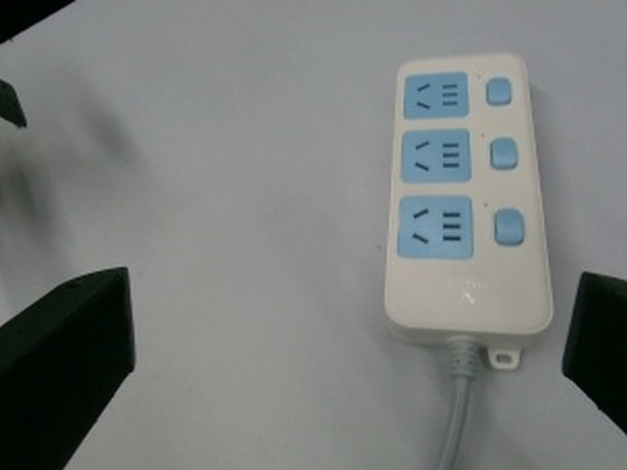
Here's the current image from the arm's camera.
Find the distance between the power strip at (x=468, y=286) and the camera. Measure in centimetres. No need to be exact. Number only.
=> 20
Before the grasp: does the power strip at (x=468, y=286) fit within a 9 cm grip aperture? Reply YES or NO.
=> YES
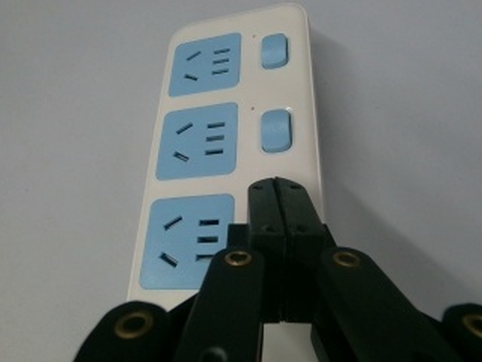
Find the distance between the blue rocker switch at (x=274, y=119) and the camera. Measure in centimetres. No need to be exact. Number only.
=> 13
Before the grasp: does the blue rocker switch at (x=274, y=119) fit within a 2.6 cm grip aperture? Reply YES or NO.
=> YES
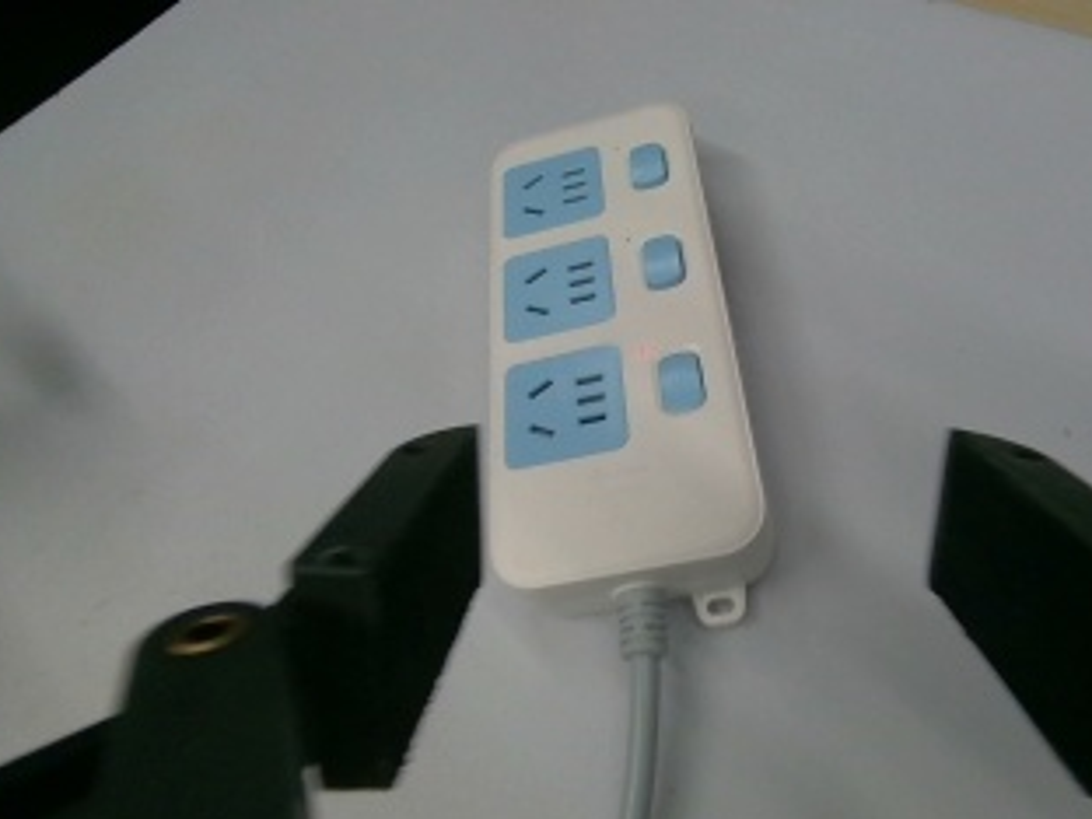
Find the distance between the power strip at (x=624, y=505) and the camera. Measure in centimetres. No need to be exact. Number only.
=> 19
